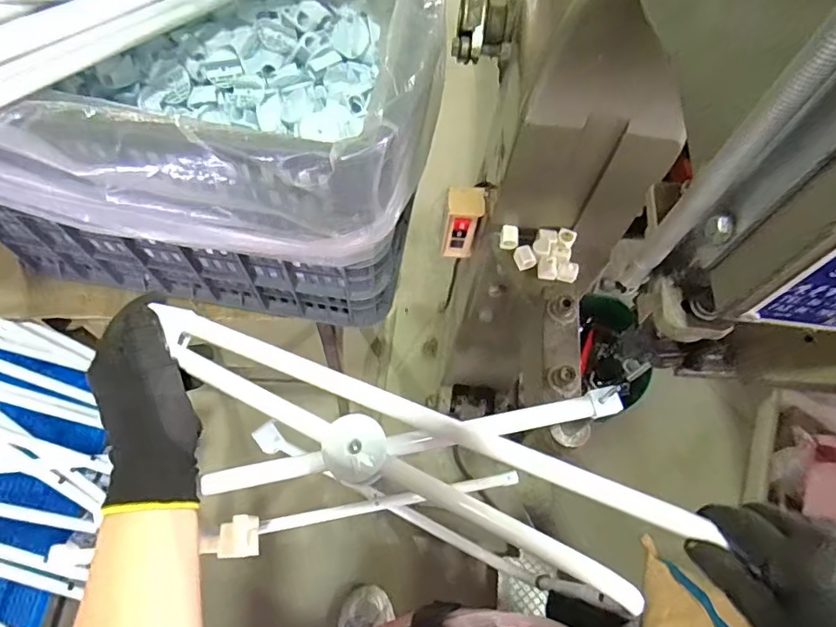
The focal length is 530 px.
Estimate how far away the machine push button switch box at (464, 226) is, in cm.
72.8
